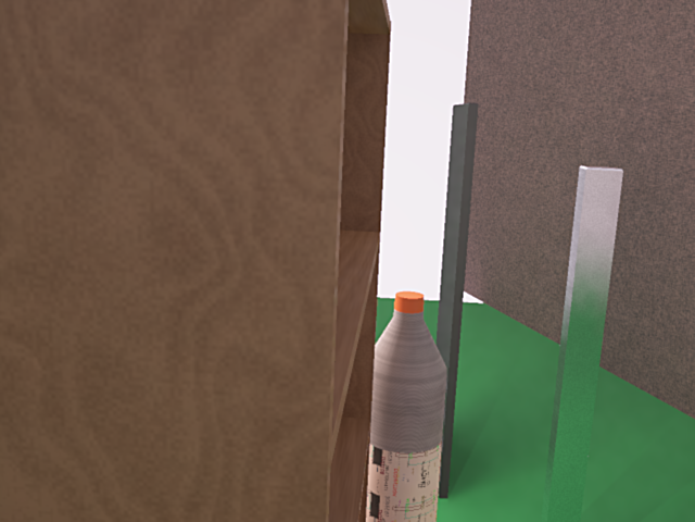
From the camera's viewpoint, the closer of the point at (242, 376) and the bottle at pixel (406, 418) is the point at (242, 376).
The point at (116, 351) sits 22 cm from the camera.
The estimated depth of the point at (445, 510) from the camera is 240 cm.
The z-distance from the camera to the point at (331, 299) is 21 cm.
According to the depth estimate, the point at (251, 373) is 22 cm from the camera.
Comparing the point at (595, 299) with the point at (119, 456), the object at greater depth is the point at (595, 299).
